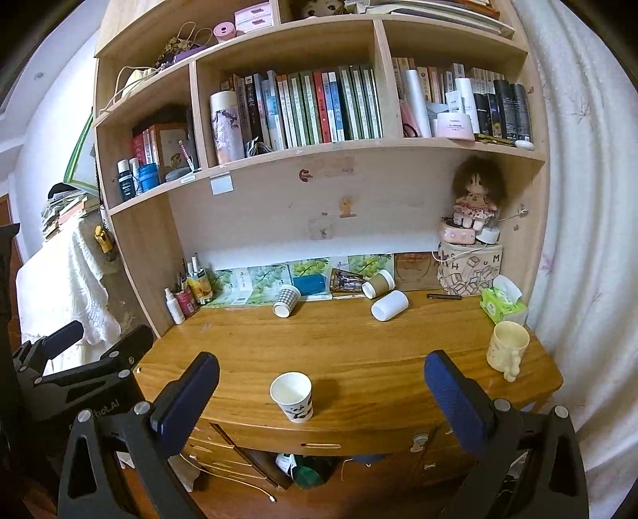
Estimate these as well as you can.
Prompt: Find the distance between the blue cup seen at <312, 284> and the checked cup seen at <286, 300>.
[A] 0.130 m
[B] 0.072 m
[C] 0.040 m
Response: A

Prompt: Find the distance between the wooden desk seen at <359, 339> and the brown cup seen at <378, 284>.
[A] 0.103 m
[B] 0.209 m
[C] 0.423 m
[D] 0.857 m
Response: B

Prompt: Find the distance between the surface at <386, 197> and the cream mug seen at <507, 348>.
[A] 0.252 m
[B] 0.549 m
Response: B

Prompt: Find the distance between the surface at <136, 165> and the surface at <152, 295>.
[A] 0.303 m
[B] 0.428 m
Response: B

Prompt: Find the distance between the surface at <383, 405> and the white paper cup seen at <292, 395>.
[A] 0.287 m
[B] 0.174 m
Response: B

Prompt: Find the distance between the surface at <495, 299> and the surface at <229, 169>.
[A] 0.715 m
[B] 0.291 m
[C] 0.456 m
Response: A

